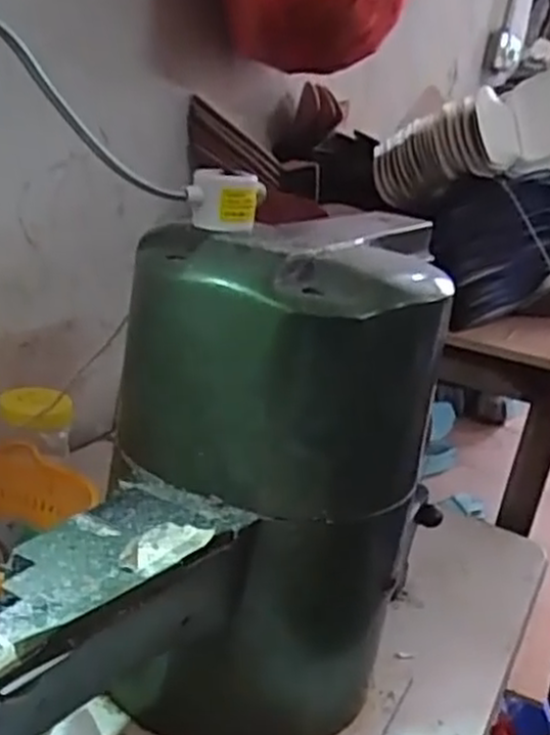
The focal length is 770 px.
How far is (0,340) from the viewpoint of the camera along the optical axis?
76.0cm

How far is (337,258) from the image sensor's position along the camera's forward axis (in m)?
0.463

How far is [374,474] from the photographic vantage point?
45.9 centimetres

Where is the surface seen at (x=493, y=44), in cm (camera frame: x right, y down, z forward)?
(53.7, -79.0, 209.5)

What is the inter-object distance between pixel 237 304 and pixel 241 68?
78.4 cm

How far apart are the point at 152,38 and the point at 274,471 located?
0.742 metres

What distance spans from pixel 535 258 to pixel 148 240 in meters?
0.547

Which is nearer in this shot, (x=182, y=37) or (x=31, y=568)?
(x=31, y=568)

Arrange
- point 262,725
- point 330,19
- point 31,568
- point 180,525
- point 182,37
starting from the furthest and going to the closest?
point 182,37
point 330,19
point 262,725
point 180,525
point 31,568

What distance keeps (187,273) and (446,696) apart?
1.284 ft

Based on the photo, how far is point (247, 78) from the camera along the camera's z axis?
114.7 cm

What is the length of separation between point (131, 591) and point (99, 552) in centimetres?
3.3

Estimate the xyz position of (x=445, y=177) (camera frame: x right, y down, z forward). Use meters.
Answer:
(0.178, -0.196, 0.868)

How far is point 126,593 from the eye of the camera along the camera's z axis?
357mm

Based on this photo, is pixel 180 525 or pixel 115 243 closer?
pixel 180 525

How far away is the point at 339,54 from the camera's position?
36.87 inches

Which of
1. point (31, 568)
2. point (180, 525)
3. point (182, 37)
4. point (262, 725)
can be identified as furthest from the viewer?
point (182, 37)

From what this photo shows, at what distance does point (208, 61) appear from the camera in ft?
3.493

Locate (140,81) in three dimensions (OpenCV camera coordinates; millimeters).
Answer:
(-154, -313, 899)

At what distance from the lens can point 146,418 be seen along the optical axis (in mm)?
470

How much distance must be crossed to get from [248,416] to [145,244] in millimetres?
133

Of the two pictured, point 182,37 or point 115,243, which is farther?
point 182,37

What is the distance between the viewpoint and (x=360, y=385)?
44.5cm
